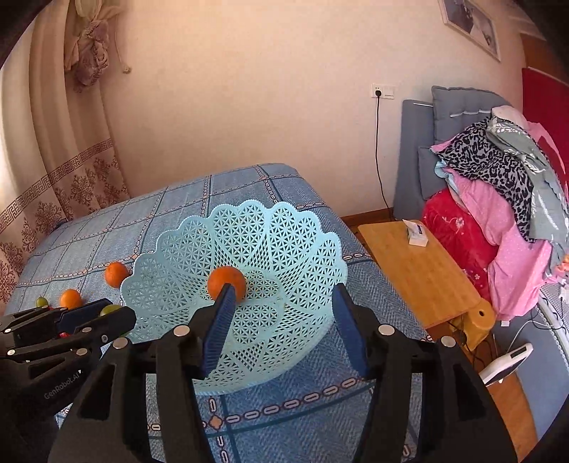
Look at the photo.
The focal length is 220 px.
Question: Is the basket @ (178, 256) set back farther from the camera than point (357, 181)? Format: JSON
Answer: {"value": false}

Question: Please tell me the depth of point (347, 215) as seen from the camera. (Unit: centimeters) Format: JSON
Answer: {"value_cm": 146}

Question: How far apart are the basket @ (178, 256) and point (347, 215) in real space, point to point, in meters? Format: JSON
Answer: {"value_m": 1.36}

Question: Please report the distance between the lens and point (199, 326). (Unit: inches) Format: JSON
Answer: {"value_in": 3}

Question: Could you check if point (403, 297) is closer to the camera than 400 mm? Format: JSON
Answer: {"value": false}

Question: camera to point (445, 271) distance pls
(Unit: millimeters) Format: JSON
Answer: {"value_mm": 720}

